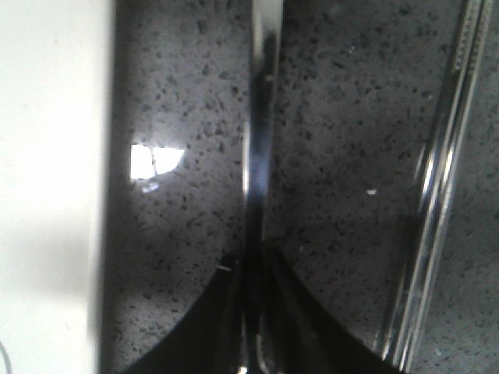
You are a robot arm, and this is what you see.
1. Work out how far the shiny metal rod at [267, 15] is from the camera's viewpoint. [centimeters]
about 10.6 centimeters
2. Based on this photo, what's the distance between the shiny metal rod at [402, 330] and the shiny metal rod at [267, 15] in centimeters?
about 11.3 centimeters
